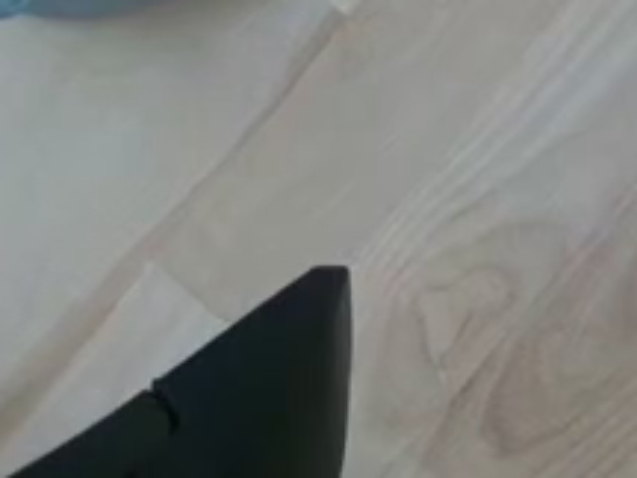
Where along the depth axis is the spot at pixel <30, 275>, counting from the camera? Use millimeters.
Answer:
305 mm
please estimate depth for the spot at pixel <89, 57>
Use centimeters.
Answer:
30.0 cm
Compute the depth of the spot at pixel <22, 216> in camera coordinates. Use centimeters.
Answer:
30.6 cm
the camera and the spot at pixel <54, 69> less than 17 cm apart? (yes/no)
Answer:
no
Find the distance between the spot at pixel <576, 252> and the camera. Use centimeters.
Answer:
25.6 cm
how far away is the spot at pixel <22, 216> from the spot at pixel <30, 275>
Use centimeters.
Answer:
1.8 cm
